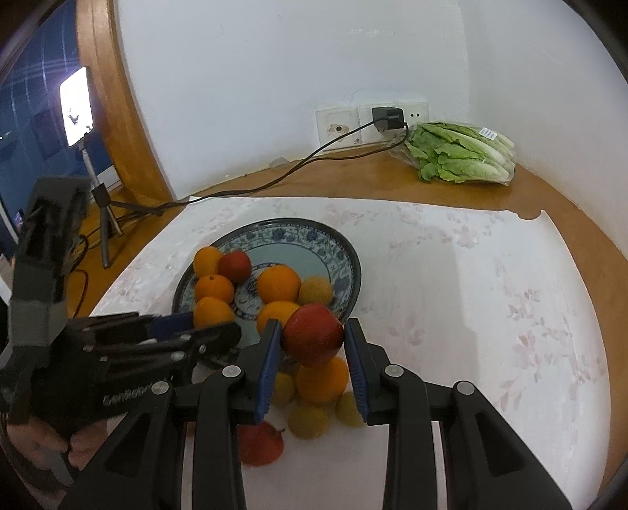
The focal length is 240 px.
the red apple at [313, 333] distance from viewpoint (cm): 11.1
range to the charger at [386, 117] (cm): 36.8
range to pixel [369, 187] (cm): 33.9
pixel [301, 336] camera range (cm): 11.1
